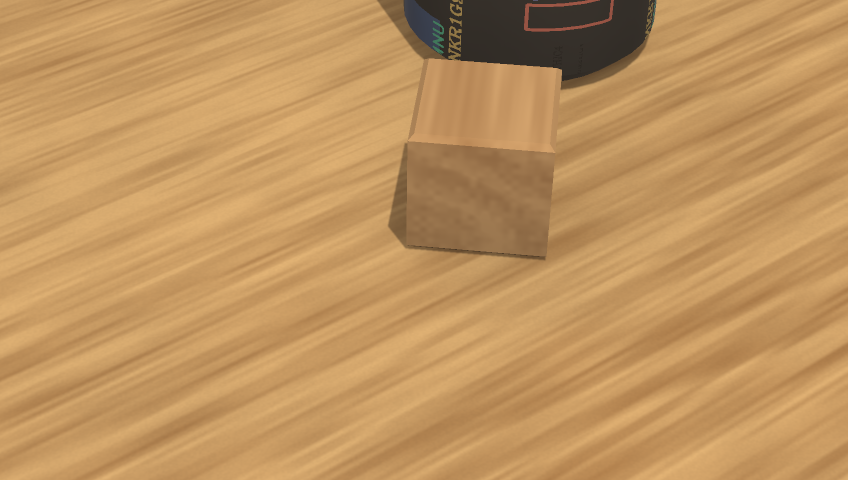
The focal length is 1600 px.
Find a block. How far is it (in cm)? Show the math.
Position in the image: (482, 157)
Endpoints: (472, 250), (488, 63)
Span in the image = √((488 - 472)² + (250 - 63)²) = 188 px
Real span ≈ 4.5 cm
Depth = focal length × real span / span in the image = 1600 × 4.5 / 188 = 38.3 cm
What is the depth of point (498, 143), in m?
0.360
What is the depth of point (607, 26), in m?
0.424
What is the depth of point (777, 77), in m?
0.441
